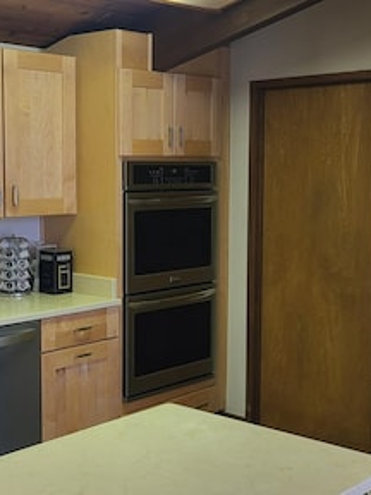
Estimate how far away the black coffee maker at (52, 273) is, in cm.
405.9
